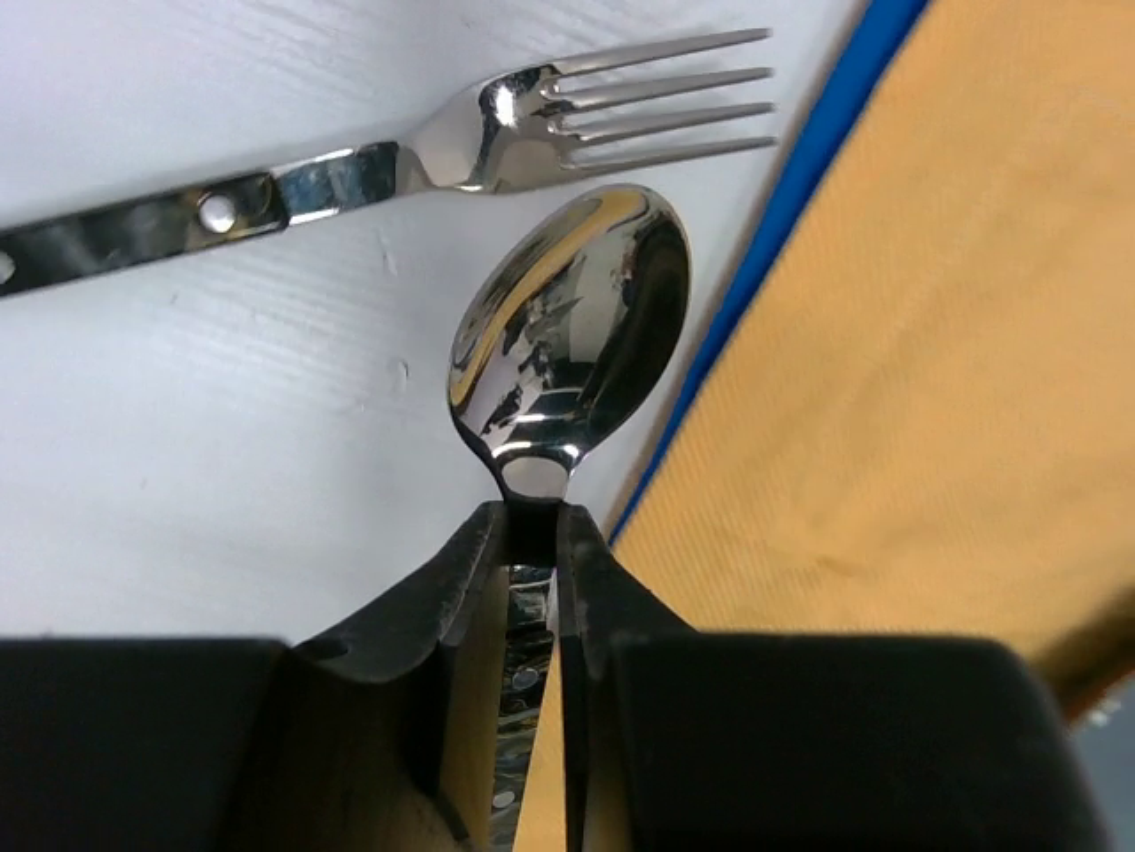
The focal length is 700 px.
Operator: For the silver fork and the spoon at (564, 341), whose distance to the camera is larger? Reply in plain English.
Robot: Comparing the spoon at (564, 341) and the silver fork, the more distant object is the silver fork.
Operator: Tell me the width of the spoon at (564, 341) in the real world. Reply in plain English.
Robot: The width of the spoon at (564, 341) is 3.4 cm.
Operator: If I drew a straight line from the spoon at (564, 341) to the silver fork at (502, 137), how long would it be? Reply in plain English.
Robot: The silver fork at (502, 137) lies at a distance from the spoon at (564, 341) of about 5.8 cm.
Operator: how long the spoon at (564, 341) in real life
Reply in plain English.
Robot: Taking its longest dimension, the spoon at (564, 341) measures about 5.2 cm.
